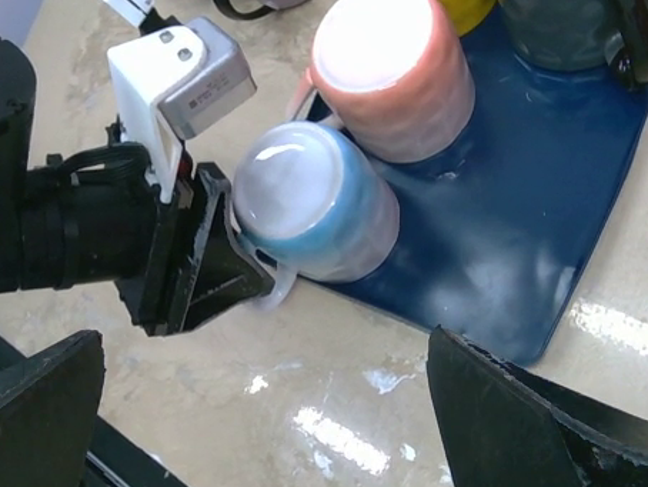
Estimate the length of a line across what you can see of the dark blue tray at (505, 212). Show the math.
Real span ≈ 17.8 cm
Opposite edges: (433, 328), (542, 72)
Span in pixels = √((542 - 433)² + (328 - 72)²) = 278 px
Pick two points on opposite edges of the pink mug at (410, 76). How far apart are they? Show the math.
Real span ≈ 11.1 cm
Opposite edges: (315, 33), (472, 104)
Span in pixels = √((472 - 315)² + (104 - 33)²) = 172 px
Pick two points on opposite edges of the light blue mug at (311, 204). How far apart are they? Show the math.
Real span ≈ 10.7 cm
Opposite edges: (286, 123), (336, 281)
Span in pixels = √((336 - 286)² + (281 - 123)²) = 166 px
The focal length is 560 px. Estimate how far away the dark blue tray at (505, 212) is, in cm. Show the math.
Distance from the camera = focal length × real span / span in pixels = 560 × 17.8 / 278 = 35.9 cm
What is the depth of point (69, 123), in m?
0.579
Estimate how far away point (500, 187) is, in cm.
35.5
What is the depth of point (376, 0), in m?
0.321
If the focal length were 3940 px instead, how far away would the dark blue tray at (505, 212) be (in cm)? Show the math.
Distance from the camera = focal length × real span / span in pixels = 3940 × 17.8 / 278 = 252.3 cm
